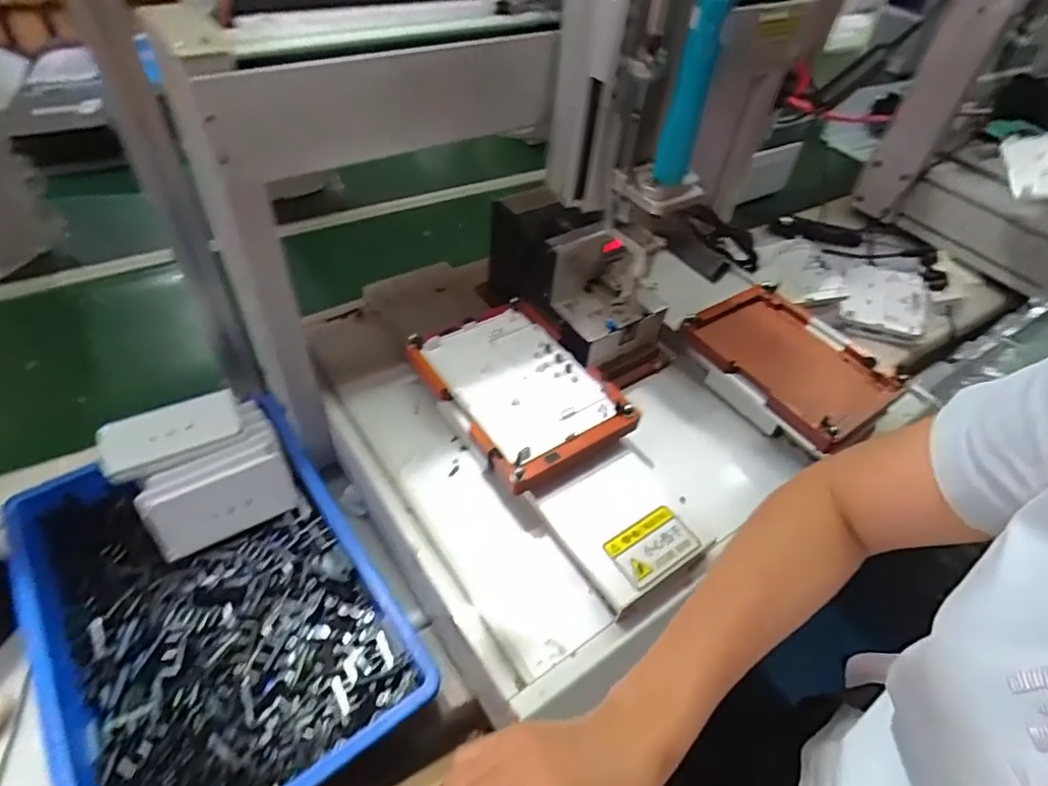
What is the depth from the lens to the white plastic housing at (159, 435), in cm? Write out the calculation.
Edge pixels: (99, 459), (240, 416)
Actual size across the line of sight ≈ 16.9 cm
Size in pixels = √((240 − 99)² + (459 − 416)²) = 147 px
Focal length ≈ 570 px
Distance = focal length × actual size / size in pixels = 570 × 16.9 / 147 = 65.5 cm
